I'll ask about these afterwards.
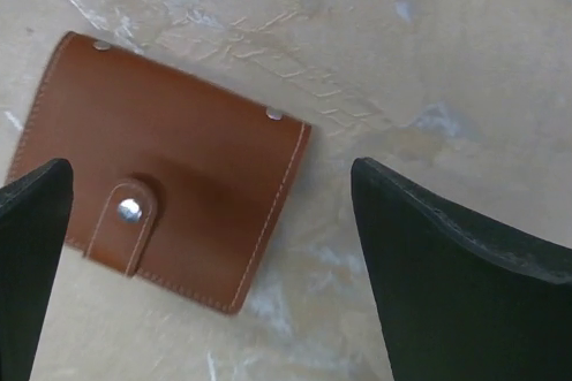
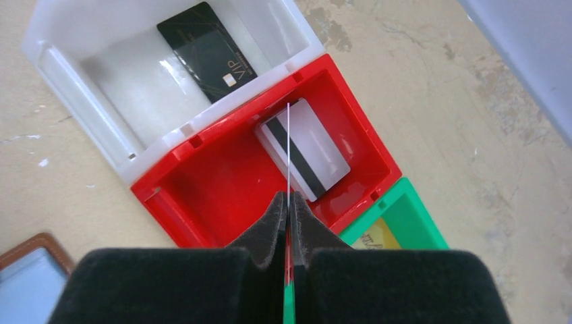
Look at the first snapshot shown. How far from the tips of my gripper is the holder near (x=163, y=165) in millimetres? 40 millimetres.
